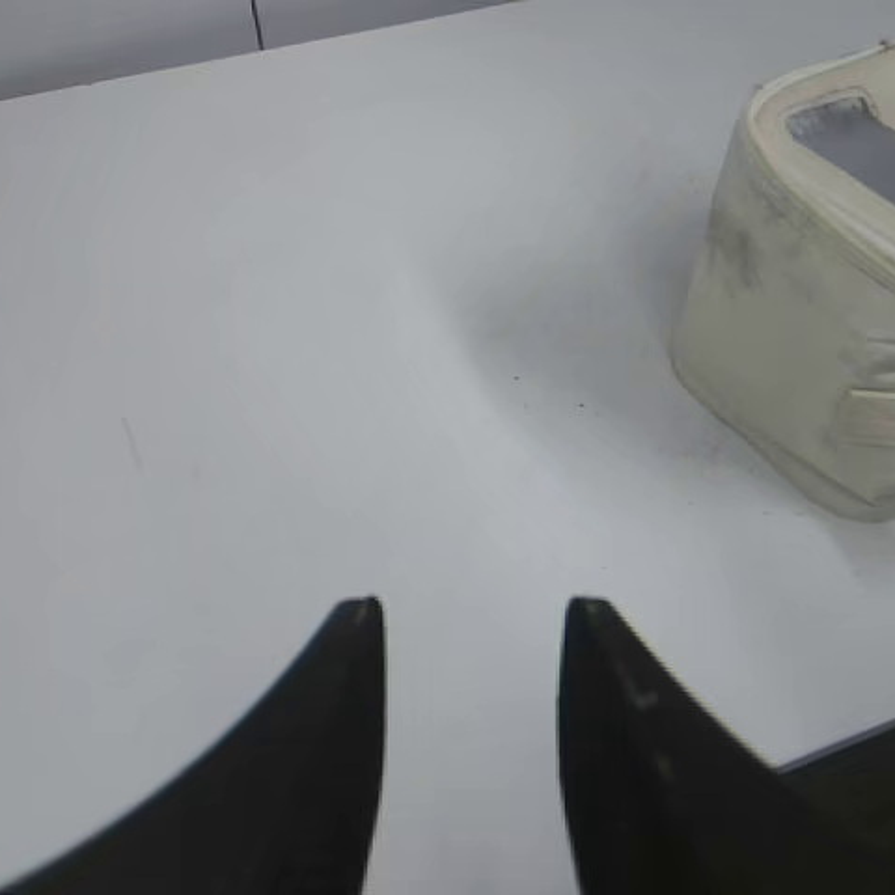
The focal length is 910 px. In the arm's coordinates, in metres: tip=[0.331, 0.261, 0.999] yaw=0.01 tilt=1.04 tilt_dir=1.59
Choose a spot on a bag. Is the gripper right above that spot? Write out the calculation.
Bag: at (862, 330)
Going straight down, the gripper lands: below the picture
Error right in the picture ≈ 0.144 m
Error up in the picture ≈ 0.188 m
Picture right, in the arm's axes = (cos(yaw), sin(yaw)) = (cos(0.01), sin(0.01)) = (1.000, 0.010)
Picture up, in the arm's axes = (-sin(yaw), cos(yaw)) = (-0.010, 1.000)
Move = error right · picture right + error up · picture up = 0.144 · (1.000, 0.010) + 0.188 · (-0.010, 1.000) = (0.142, 0.189) m
Target = tip + move = (0.331, 0.261) + (0.142, 0.189) = (0.473, 0.450) m
Distance to move = √(0.142² + 0.189²) = 0.236 m
Lined up (within 0.02 m)? 0.236 ≥ 0.02, so no
